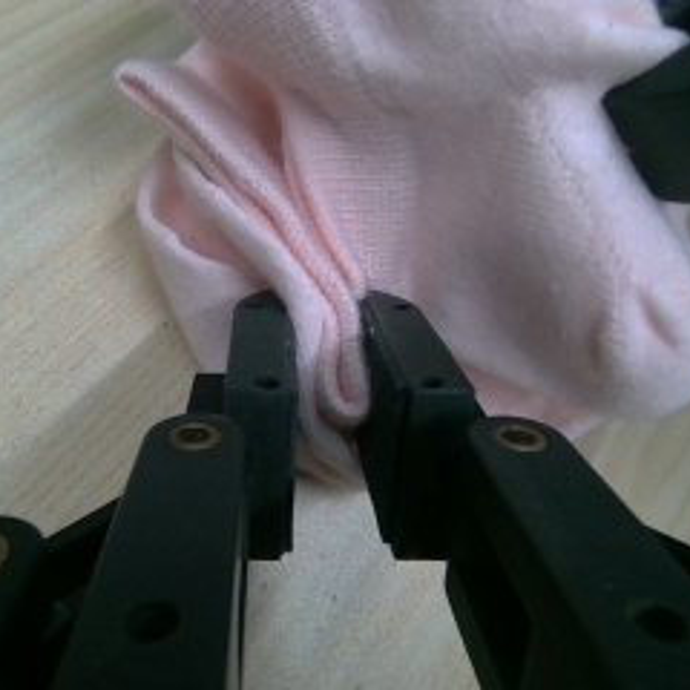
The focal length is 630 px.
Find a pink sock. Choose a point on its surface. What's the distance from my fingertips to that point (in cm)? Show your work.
Where the fingertips would meet: at (334, 356), depth ≈ 11.2 cm
Pink sock: at (472, 185), depth ≈ 7.8 cm
Ahead = object depth - fingertip depth = 7.8 - 11.2 = -3.4 cm
Right of the fingertips ≈ 1.5 cm
Down from the fingertips ≈ -2.2 cm
Straight-line distance = √(ahead² + right² + down²) = √((-3.4)² + 1.5² + (-2.2)²) = 4.3 cm
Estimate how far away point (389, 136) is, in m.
0.079
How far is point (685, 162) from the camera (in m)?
0.075
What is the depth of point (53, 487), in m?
0.098
